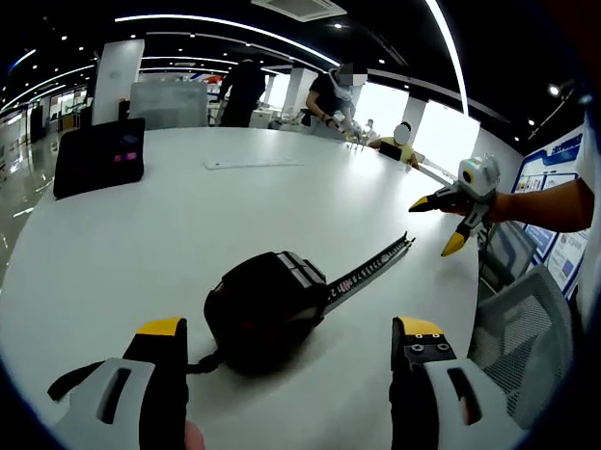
[request] How far back from the lens is the case at (268, 306)? Reply in plain English.
[reply] Maybe 100 mm.
[request] Distance of the surface at (447, 137) from the lens? Reply in plain English.
[reply] Its depth is about 3702 mm.
[request] I'd like the distance from the camera to the surface at (395, 258). Reply in plain English.
[reply] It's about 311 mm away.
[request] Calculate the distance from the surface at (387, 102) to the case at (268, 306). Reply in plain English.
[reply] My estimate is 6153 mm.
